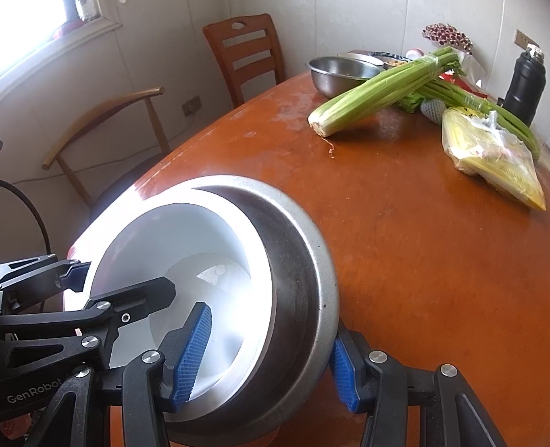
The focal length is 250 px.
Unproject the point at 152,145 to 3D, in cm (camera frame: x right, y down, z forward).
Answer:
(-51.6, -34.2, 93.2)

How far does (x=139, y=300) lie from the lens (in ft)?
0.362

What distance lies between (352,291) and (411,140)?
286 millimetres

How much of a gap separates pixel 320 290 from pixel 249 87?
53.93 inches

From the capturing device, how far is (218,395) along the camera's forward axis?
69mm

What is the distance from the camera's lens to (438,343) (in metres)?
0.161

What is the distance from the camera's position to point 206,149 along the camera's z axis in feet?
1.123

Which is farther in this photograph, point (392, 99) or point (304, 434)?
point (392, 99)

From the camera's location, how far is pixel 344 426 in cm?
13.0

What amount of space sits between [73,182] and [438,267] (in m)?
1.015

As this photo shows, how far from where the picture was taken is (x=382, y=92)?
30.7 centimetres

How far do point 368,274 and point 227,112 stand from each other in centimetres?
133.4

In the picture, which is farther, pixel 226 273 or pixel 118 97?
pixel 118 97

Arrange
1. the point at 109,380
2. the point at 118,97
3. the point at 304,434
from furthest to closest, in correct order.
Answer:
the point at 118,97, the point at 304,434, the point at 109,380

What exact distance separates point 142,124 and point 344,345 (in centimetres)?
104.8

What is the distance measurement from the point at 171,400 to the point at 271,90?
53.6 centimetres

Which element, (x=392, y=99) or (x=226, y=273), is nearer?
(x=226, y=273)

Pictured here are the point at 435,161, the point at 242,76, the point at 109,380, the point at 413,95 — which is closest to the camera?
the point at 109,380

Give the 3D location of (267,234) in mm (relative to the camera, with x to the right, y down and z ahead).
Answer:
(-3, 5, 116)

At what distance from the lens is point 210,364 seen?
0.114 meters

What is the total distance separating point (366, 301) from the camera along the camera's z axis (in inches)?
7.59

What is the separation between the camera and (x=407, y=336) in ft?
0.555

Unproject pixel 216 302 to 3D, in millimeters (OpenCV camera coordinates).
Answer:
(-33, 44, 132)
